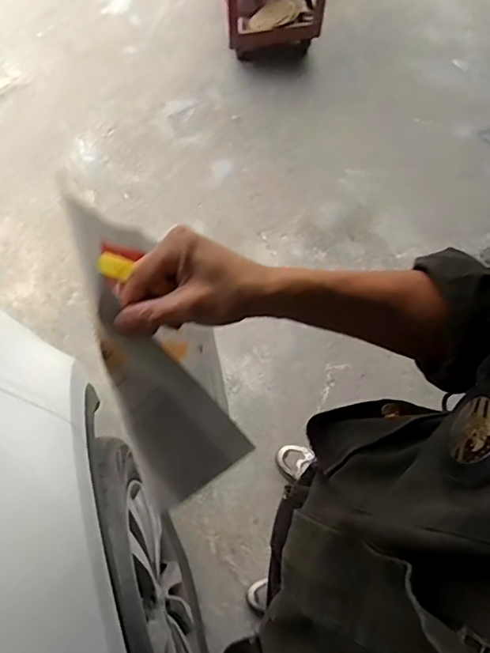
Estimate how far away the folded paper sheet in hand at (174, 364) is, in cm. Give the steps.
Edge pixels: (68, 193), (180, 503)
Actual size ≈ 25.6 cm
Size in the image = √((180 - 68)² + (503 - 193)²) = 330 px
Focal length ≈ 510 px
Distance from the camera = focal length × actual size / size in the image = 510 × 25.6 / 330 = 39.6 cm
